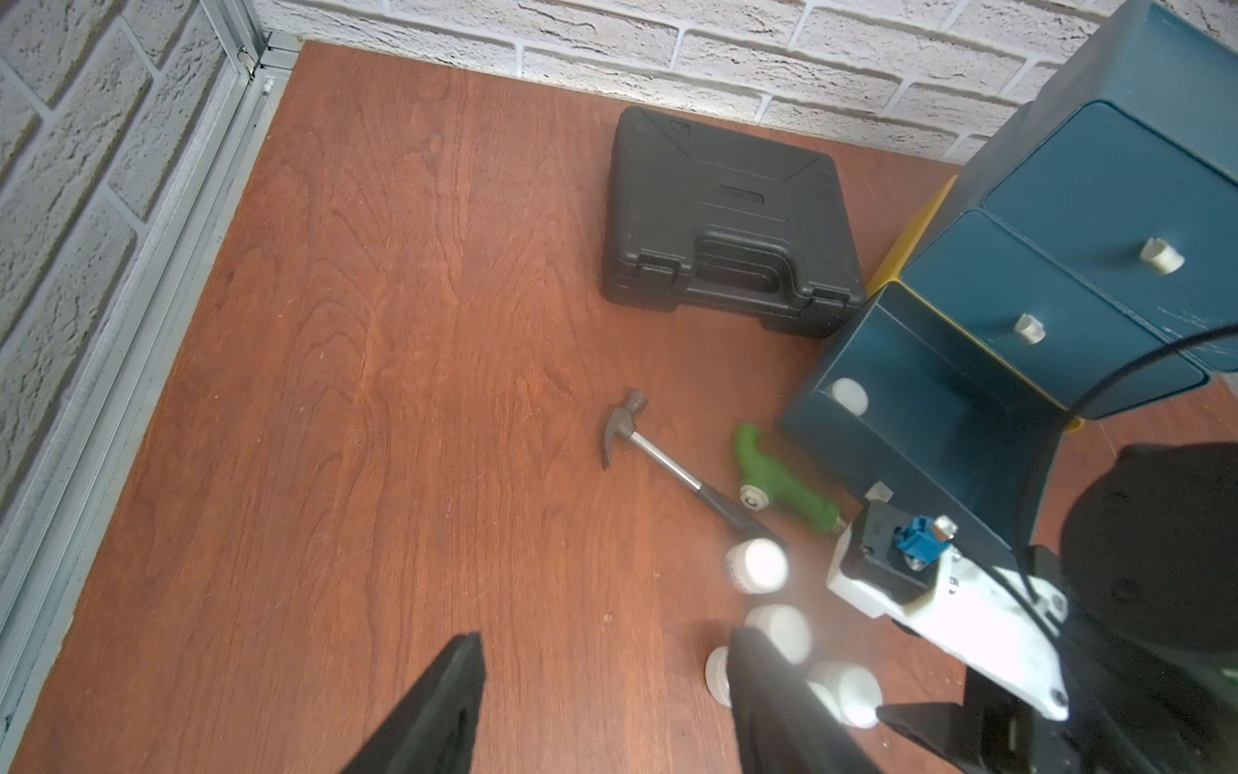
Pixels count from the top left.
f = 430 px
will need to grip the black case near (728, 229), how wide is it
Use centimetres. 22.4 centimetres.
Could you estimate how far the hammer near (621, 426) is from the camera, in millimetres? 344 millimetres.
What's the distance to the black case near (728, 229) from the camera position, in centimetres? 37.8 centimetres.
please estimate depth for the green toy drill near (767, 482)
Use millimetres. 348 millimetres.
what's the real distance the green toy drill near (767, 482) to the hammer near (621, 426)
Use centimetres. 12.5 centimetres.
